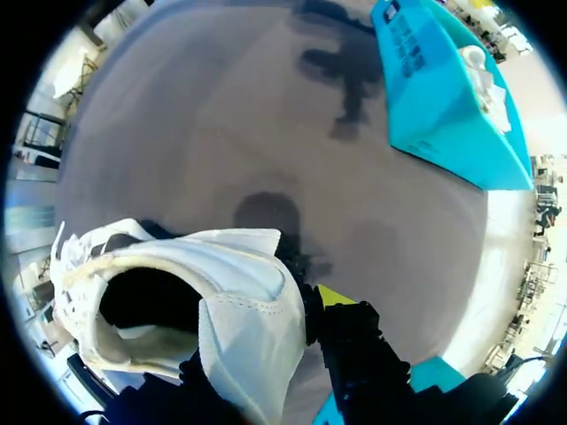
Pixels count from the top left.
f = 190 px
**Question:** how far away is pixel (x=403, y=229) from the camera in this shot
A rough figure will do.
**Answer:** 22 cm

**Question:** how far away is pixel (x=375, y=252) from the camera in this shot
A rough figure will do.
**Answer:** 21 cm

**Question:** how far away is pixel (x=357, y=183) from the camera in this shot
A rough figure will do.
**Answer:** 20 cm

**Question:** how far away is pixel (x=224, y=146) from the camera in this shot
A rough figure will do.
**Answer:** 18 cm

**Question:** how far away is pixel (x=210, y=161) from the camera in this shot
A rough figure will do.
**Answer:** 18 cm

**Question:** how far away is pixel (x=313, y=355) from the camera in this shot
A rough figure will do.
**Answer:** 21 cm

